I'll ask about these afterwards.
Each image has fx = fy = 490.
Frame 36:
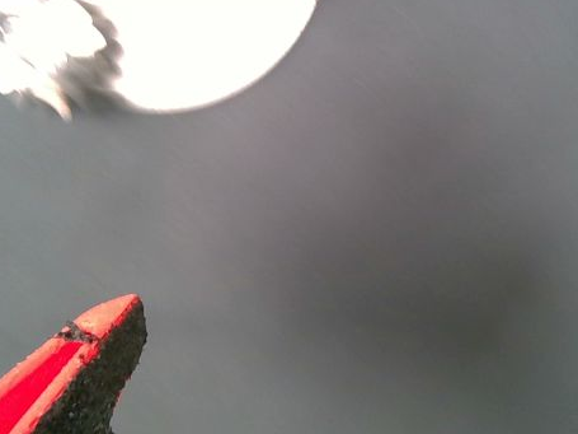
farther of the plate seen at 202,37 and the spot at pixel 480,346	the spot at pixel 480,346
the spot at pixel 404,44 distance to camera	17.9 centimeters
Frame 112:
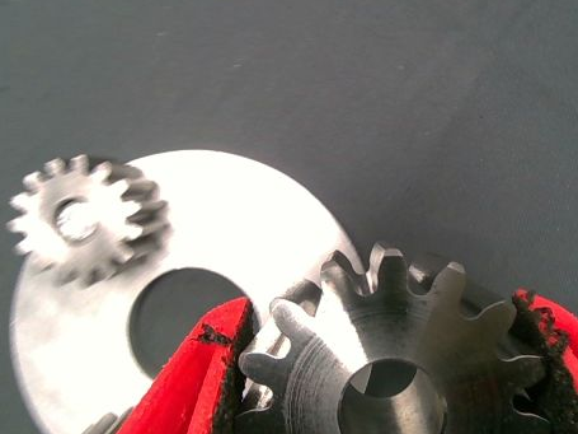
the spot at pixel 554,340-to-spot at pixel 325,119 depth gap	11.2 centimeters
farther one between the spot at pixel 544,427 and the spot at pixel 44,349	the spot at pixel 44,349
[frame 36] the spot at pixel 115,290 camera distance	22.8 centimeters
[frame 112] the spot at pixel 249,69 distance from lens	18.8 centimeters
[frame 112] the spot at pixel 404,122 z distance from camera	18.4 centimeters
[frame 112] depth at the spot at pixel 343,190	18.6 centimeters
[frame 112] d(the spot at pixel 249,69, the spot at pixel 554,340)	14.9 centimeters
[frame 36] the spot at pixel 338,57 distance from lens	18.4 centimeters
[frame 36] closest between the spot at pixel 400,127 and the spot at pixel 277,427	the spot at pixel 400,127
